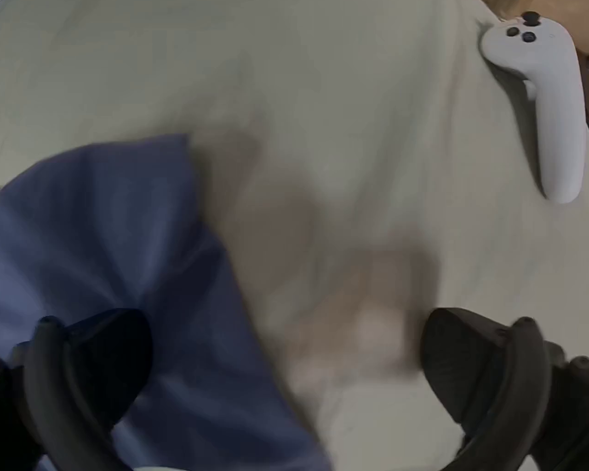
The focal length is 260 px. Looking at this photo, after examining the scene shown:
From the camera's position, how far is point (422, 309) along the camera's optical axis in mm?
90

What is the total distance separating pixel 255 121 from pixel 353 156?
0.042 metres

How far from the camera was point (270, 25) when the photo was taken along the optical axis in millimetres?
104

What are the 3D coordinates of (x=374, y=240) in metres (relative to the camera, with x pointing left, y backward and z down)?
(-0.029, -0.093, 0.002)

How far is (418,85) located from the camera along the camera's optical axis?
100 millimetres

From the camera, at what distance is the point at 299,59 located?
10.1 centimetres

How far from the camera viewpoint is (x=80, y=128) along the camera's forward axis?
96 millimetres

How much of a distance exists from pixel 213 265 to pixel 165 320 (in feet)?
0.085

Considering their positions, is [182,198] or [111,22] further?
[111,22]

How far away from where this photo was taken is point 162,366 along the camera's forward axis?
0.070 meters

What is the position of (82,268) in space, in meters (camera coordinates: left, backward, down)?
(0.065, -0.064, 0.013)

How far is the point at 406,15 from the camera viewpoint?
10.7 centimetres

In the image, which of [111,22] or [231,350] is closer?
[231,350]

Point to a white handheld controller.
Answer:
(540, 97)

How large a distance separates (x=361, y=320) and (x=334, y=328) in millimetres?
10

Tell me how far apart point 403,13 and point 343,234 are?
0.140m

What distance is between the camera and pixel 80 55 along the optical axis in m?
0.103
